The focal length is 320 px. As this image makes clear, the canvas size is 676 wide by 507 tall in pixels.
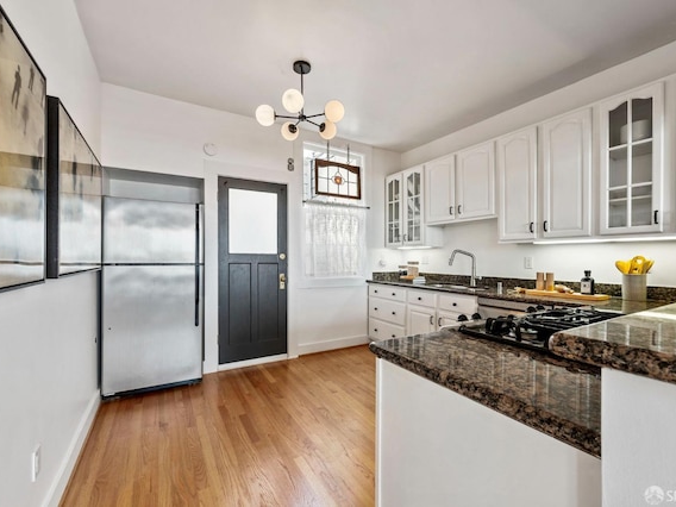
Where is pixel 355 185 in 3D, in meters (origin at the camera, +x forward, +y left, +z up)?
(4.26, -0.24, 0.91)

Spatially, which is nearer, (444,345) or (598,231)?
(444,345)

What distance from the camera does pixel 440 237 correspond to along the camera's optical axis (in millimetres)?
4060

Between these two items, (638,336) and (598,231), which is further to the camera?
(598,231)

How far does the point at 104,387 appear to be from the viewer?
267 cm

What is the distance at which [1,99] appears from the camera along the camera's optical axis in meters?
0.97

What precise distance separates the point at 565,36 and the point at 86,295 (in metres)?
3.83

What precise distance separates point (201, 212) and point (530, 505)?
3061 millimetres

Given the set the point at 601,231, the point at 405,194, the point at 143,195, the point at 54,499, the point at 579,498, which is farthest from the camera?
the point at 405,194

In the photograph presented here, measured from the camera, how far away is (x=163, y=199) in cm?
346

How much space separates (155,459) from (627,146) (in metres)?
3.72

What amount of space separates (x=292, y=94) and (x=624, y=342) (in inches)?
81.7

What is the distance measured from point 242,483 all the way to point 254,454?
0.82 ft

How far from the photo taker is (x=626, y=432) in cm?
44

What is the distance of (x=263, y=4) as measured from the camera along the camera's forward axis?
6.45 ft

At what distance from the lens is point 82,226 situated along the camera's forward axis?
190cm

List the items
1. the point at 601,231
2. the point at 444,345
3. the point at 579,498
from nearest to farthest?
the point at 579,498 < the point at 444,345 < the point at 601,231

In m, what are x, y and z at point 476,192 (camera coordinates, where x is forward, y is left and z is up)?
(3.31, -1.45, 0.64)

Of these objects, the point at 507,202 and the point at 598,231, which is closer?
the point at 598,231

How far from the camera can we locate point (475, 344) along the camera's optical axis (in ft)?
3.55

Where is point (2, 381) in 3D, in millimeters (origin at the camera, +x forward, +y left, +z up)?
(1089, 1116, -426)

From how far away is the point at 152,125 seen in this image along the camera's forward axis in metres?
3.13

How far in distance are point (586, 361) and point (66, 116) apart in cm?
219
